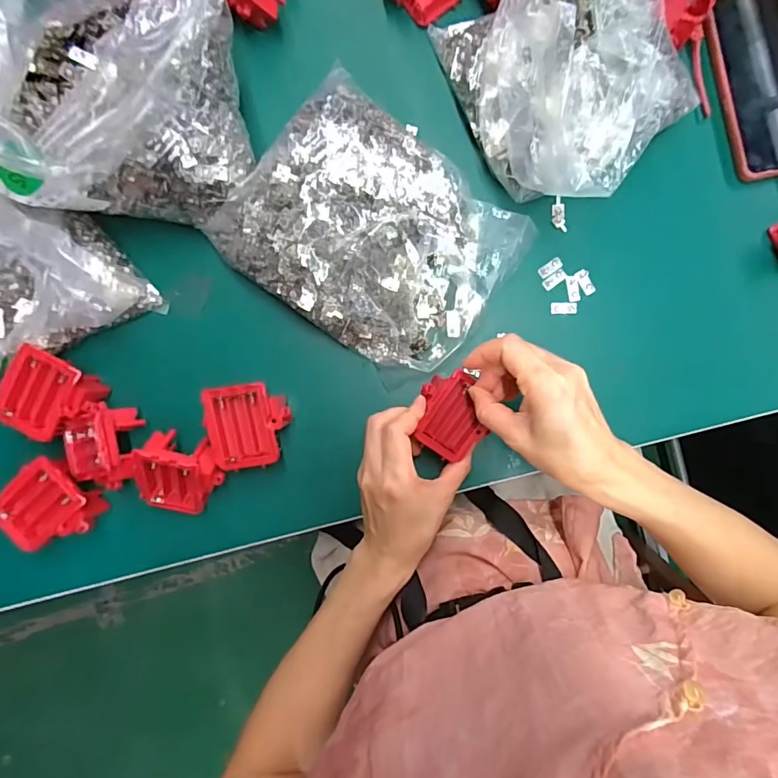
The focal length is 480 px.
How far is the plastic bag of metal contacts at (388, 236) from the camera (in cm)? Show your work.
Opposite edges: (262, 155), (473, 326)
Real size ~ 22.5 cm
Size in the image = sqrt((473 - 262)**2 + (326 - 155)**2) = 272 px
Depth = focal length * real size / size in the image = 480 * 22.5 / 272 = 39.7 cm
